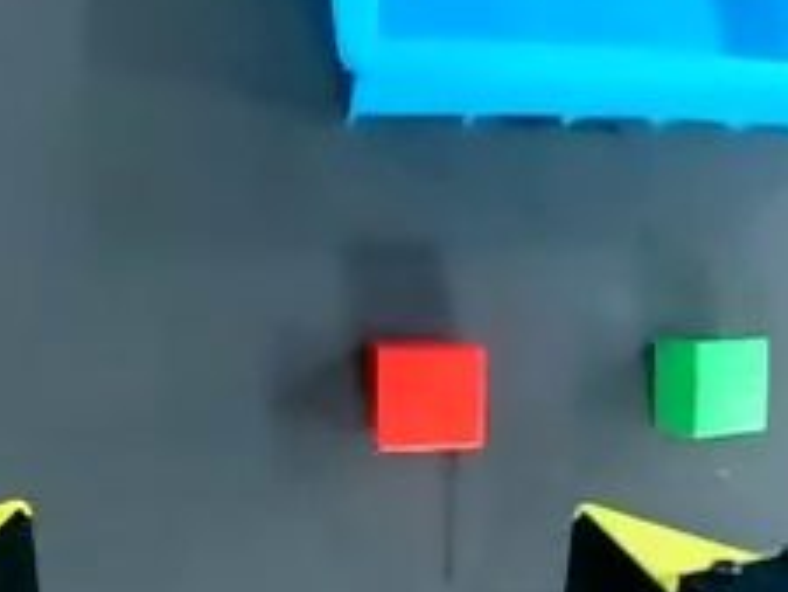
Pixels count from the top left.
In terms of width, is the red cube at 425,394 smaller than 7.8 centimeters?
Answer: Yes
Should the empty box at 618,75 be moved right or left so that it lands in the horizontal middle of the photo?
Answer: Left
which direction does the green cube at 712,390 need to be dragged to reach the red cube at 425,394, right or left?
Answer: Left
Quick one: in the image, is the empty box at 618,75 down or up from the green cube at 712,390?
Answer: Up
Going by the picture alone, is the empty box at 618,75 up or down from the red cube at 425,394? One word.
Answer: Up
